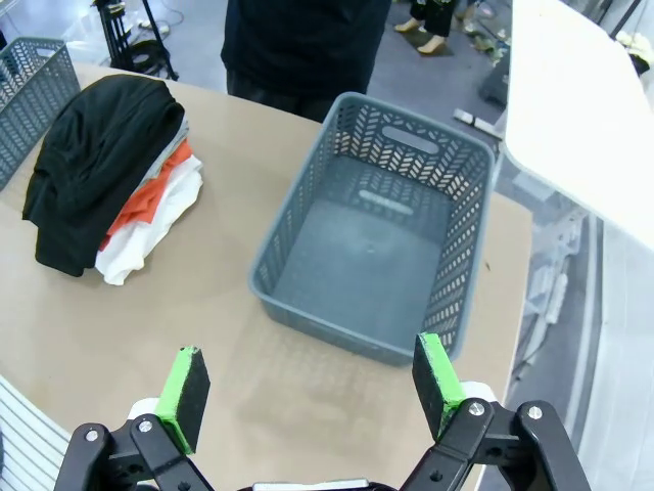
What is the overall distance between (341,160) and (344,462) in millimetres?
432

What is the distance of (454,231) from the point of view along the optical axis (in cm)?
49.9

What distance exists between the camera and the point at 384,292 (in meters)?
0.49

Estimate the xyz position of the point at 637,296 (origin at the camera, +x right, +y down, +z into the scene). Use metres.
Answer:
(1.383, 0.183, 1.231)

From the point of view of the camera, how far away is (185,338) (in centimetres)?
44.3

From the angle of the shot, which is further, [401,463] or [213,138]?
[213,138]

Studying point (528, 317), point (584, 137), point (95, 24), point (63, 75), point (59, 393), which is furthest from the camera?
point (95, 24)

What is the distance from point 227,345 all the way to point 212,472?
0.16 m

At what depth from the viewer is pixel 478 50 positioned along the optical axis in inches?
85.25

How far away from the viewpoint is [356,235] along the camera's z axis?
0.52 metres

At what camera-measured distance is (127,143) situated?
364mm

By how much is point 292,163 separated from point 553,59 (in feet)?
2.85

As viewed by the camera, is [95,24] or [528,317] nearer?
[528,317]

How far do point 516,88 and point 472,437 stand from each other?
0.88 metres

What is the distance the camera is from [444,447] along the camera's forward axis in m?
0.08

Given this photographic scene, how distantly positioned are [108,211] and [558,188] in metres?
0.76

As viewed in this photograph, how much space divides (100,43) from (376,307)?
2324 millimetres

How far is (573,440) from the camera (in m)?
1.20

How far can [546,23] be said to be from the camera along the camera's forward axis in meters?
0.94

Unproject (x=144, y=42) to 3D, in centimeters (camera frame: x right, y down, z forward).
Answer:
(-113.1, -131.8, 184.2)

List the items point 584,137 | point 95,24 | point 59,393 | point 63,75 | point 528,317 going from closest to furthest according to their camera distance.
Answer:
point 59,393 → point 63,75 → point 584,137 → point 528,317 → point 95,24

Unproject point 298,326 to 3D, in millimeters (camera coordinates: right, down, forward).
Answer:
(-33, 83, 427)

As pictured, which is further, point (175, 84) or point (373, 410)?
point (175, 84)
